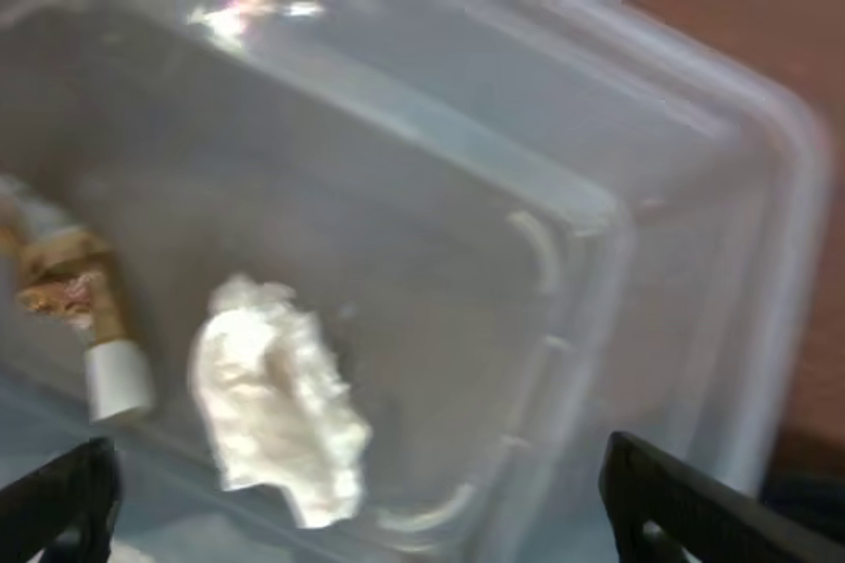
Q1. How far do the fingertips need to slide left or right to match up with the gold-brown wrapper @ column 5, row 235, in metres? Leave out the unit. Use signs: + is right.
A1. -0.132

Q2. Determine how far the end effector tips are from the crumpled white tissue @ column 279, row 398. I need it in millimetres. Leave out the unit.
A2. 77

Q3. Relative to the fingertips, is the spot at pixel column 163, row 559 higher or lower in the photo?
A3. lower

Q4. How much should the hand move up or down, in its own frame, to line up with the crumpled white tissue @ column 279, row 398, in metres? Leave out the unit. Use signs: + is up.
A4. -0.036

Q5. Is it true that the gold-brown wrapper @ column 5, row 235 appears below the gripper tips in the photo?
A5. no

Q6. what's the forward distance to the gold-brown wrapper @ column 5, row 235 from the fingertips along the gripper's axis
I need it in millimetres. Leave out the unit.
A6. 102

